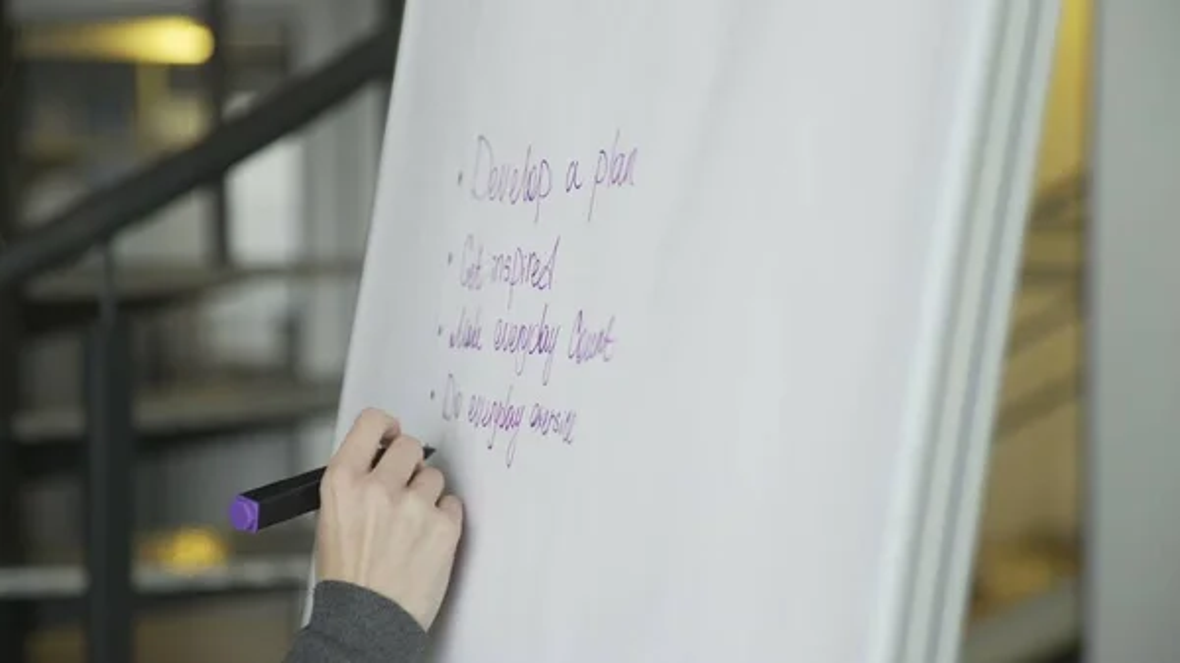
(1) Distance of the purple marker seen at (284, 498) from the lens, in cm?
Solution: The purple marker seen at (284, 498) sits about 137.7 centimetres away.
